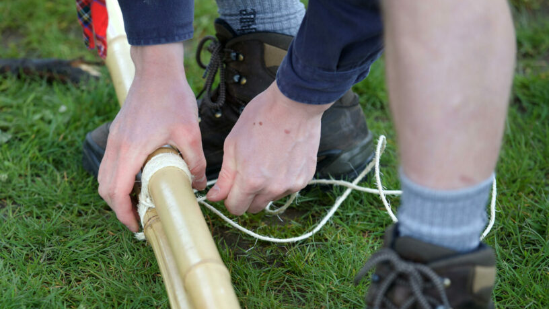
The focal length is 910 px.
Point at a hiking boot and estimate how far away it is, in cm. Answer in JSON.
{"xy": [239, 89], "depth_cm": 104.0}
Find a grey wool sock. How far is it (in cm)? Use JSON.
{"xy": [444, 214], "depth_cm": 74.0}
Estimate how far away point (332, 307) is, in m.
0.94
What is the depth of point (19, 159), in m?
1.14
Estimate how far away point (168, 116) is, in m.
0.93
